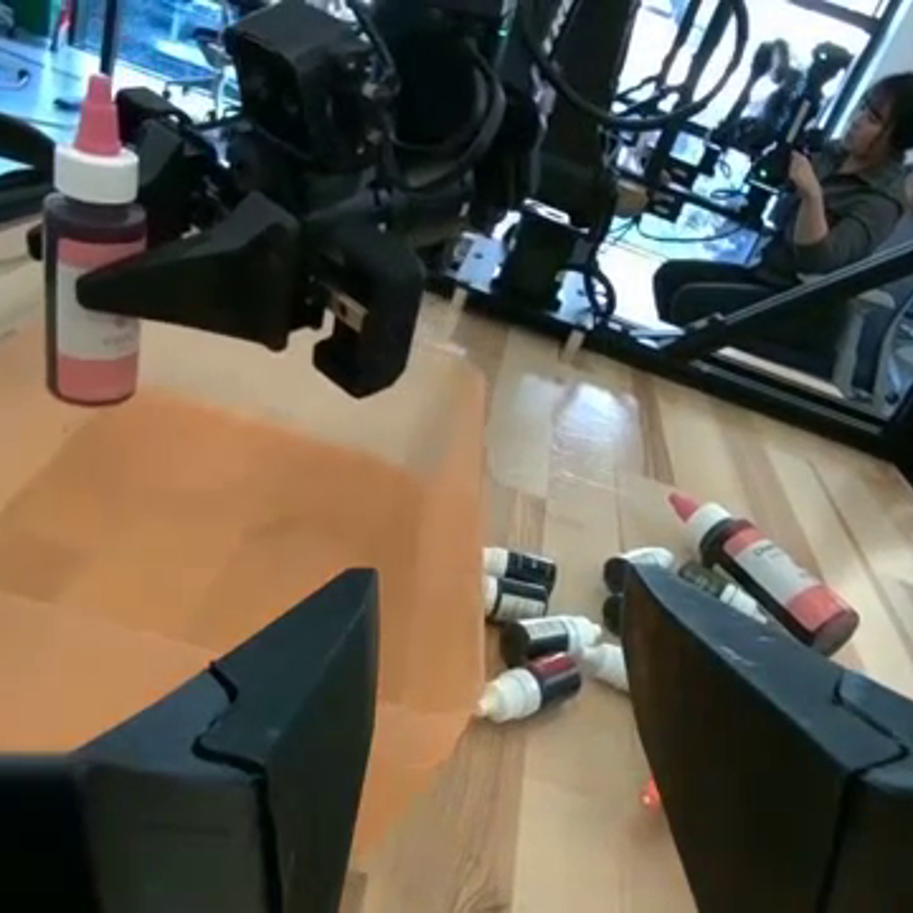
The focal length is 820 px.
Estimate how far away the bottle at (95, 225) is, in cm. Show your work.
Real span ≈ 11.7 cm
Edge pixels: (95, 74), (95, 404)
Apparent span = 404 - 74 = 330 px
Distance = focal length · real span / apparent span = 820 · 11.7 / 330 = 29.1 cm
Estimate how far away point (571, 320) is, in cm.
71.6
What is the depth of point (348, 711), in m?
0.084
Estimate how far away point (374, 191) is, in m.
0.355
